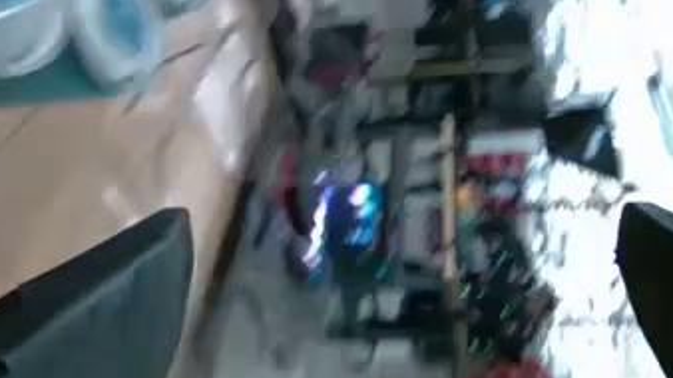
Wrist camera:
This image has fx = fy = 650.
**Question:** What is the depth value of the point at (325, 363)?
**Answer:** 3.75 m

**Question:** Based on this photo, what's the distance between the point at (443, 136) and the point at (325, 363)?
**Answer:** 1.43 m

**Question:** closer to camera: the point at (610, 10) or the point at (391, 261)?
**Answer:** the point at (391, 261)

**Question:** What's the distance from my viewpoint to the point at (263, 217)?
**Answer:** 0.65 m

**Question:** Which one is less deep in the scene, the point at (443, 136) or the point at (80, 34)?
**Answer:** the point at (80, 34)

